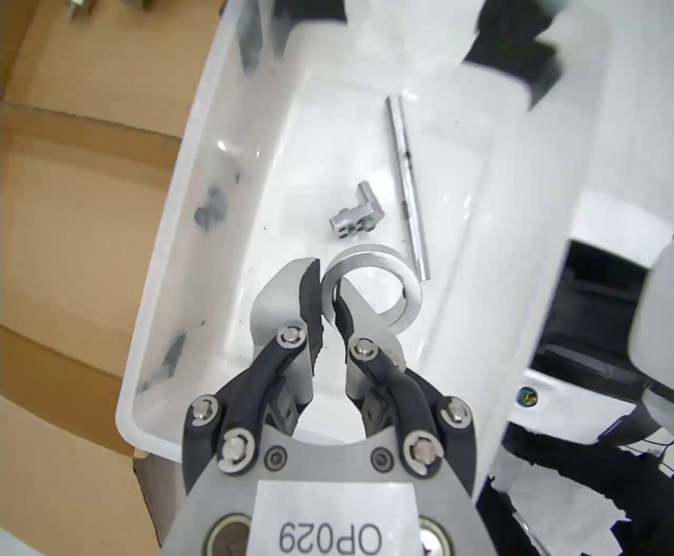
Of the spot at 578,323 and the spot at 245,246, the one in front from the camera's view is the spot at 245,246.
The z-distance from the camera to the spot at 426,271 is 8 inches.
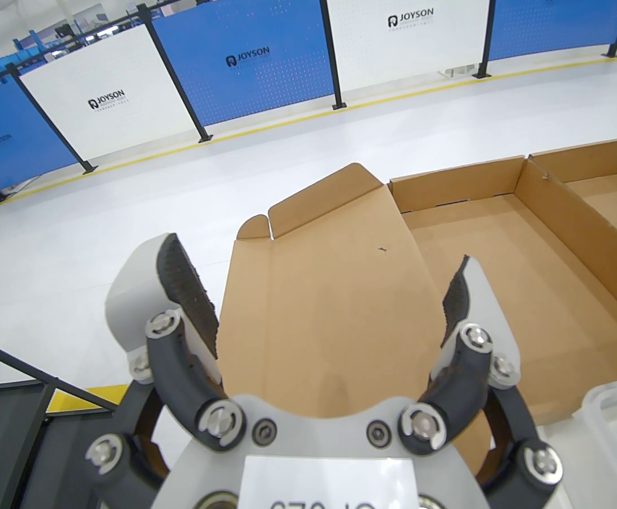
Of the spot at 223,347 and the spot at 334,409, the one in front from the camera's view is the spot at 334,409.
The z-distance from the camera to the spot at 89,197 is 95 inches.
